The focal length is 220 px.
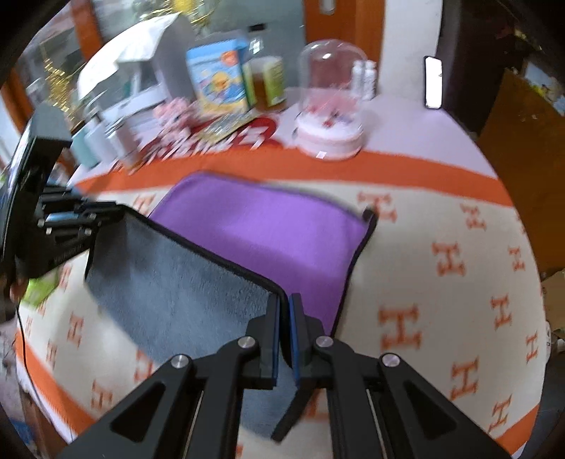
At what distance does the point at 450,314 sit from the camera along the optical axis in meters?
0.18

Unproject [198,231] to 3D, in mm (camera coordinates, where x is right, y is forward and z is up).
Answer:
(-101, 245, 14)

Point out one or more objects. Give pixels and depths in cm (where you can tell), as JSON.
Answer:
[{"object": "yellow duck", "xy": [219, 76], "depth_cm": 33.0}, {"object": "clear glass dome", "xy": [330, 102]}]

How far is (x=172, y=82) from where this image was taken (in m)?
0.35

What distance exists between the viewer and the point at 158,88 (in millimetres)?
333

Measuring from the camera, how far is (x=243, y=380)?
0.06m

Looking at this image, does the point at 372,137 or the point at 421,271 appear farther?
the point at 372,137

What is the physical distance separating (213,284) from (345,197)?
7.61 inches

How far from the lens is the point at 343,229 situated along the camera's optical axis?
21.7 centimetres

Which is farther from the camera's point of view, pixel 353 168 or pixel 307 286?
pixel 353 168

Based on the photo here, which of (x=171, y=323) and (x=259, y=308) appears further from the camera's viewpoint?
(x=171, y=323)

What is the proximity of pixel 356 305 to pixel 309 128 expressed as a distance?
0.24 m

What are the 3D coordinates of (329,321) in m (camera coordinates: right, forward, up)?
(0.041, 0.181, -0.070)

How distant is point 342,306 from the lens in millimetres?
193

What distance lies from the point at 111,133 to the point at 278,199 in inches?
13.28

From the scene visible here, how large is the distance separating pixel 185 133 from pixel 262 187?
25.0cm

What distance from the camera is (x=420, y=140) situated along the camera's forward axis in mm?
326

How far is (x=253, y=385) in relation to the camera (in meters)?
0.06
